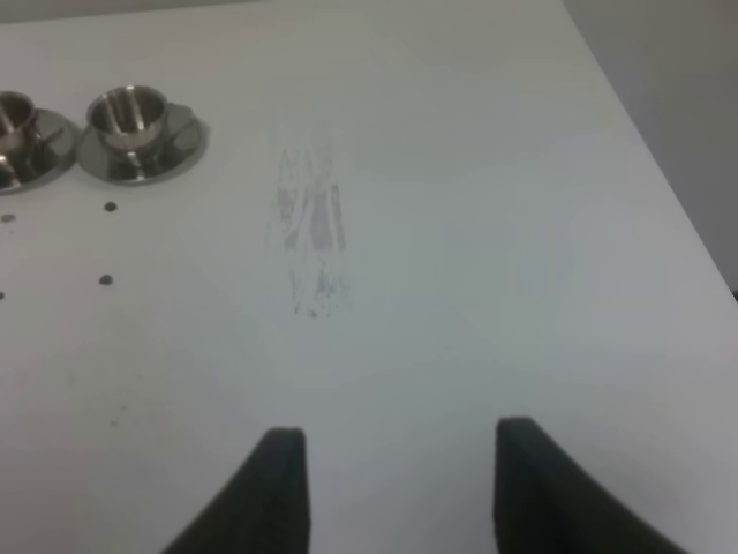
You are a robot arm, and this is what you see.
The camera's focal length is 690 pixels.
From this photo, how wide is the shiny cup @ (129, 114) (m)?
0.056
